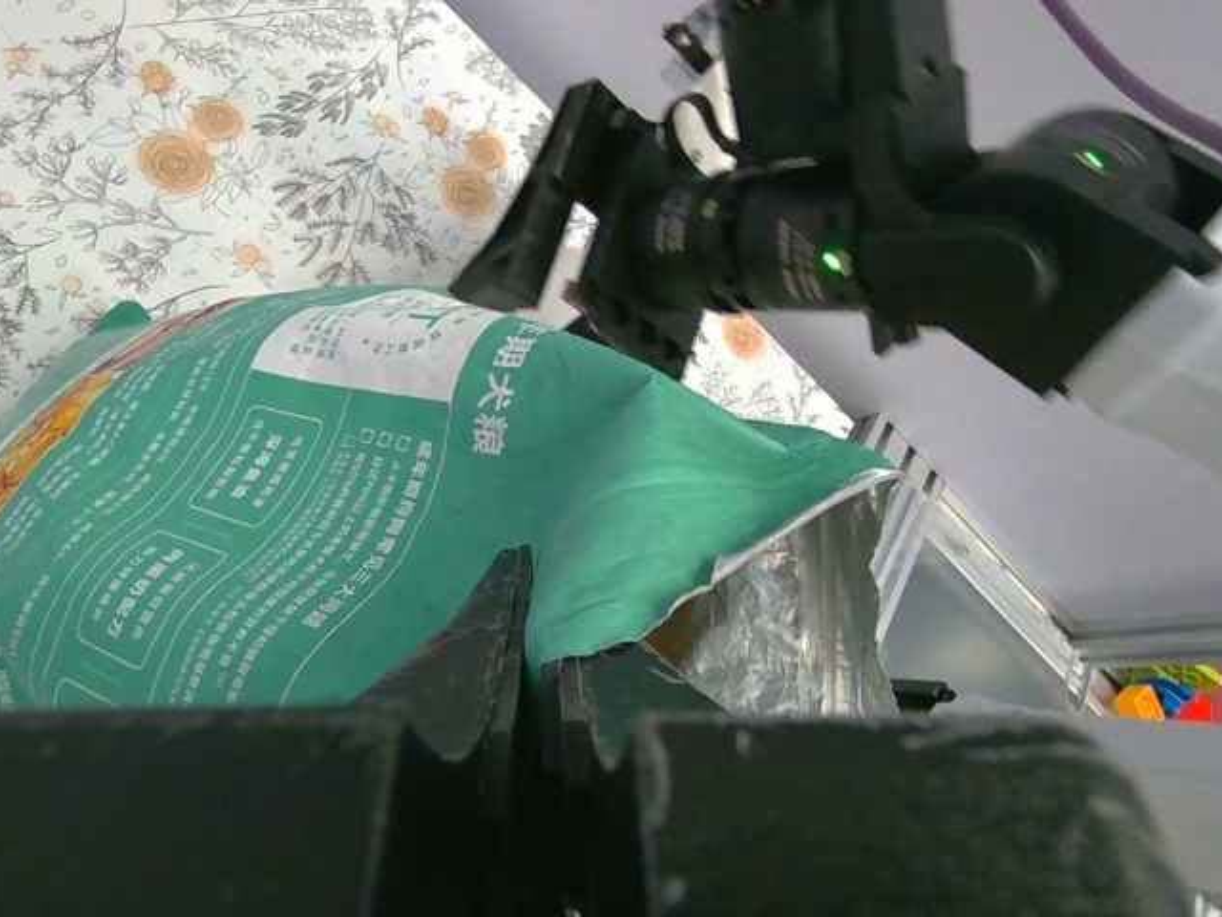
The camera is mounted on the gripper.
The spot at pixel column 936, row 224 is 316 mm above the table.
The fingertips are 323 mm off the table.
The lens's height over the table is 457 mm.
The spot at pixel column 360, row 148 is 0 mm above the table.
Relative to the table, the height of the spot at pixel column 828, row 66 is 306 mm.
